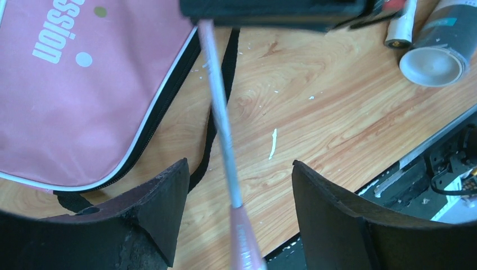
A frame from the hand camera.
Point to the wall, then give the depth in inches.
I don't see the wall anywhere in the frame.
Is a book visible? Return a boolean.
False
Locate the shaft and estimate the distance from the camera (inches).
<221, 112>, 5 inches
